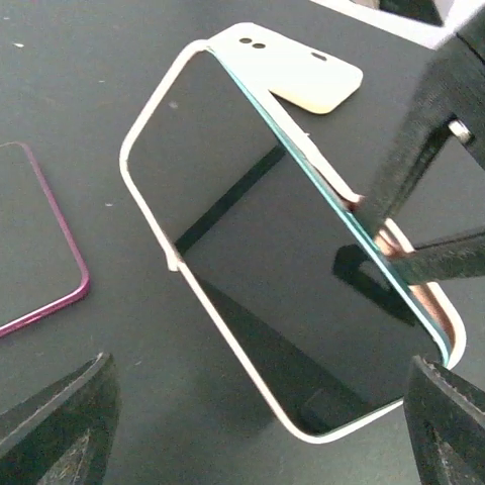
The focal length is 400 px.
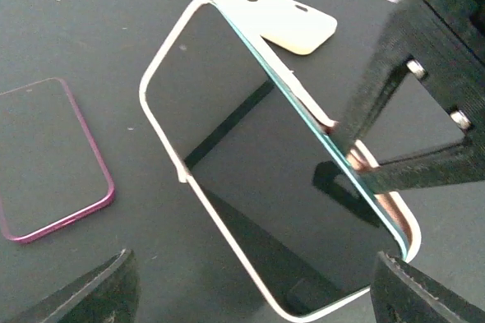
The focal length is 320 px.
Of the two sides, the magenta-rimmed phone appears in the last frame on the left.
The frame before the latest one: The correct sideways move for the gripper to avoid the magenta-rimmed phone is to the right.
